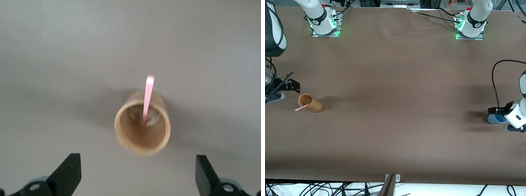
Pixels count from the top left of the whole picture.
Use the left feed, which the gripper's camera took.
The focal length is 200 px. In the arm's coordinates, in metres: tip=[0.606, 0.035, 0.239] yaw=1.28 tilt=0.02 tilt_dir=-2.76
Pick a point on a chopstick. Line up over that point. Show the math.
Chopstick: at (147, 98)
Going straight down, the gripper lands at: (146, 115)
Error right in the picture ≈ 0.005 m
Error up in the picture ≈ 0.039 m
Picture right, in the arm's axes = (cos(yaw), sin(yaw)) = (cos(1.28), sin(1.28)) = (0.287, 0.958)
Picture up, in the arm's axes = (-sin(yaw), cos(yaw)) = (-0.958, 0.287)
Move = error right × picture right + error up × picture up = 0.005 × (0.287, 0.958) + 0.039 × (-0.958, 0.287) = (-0.036, 0.016) m
Target = tip + move = (0.606, 0.035) + (-0.036, 0.016) = (0.570, 0.051) m
Length of the move = √((-0.036)² + 0.016²) = 0.039 m
Already lined up (within 0.02 m)? 0.039 ≥ 0.02, so no
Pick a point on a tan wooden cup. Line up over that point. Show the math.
Tan wooden cup: at (142, 127)
Going straight down, the gripper lands at: (146, 115)
Error right in the picture ≈ -0.011 m
Error up in the picture ≈ -0.039 m
Picture right, in the arm's axes = (cos(yaw), sin(yaw)) = (cos(1.28), sin(1.28)) = (0.287, 0.958)
Picture up, in the arm's axes = (-sin(yaw), cos(yaw)) = (-0.958, 0.287)
Move = error right × picture right + error up × picture up = -0.011 × (0.287, 0.958) + (-0.039) × (-0.958, 0.287) = (0.034, -0.022) m
Target = tip + move = (0.606, 0.035) + (0.034, -0.022) = (0.640, 0.013) m
Length of the move = √(0.034² + (-0.022)²) = 0.040 m
Already lined up (within 0.02 m)? 0.040 ≥ 0.02, so no
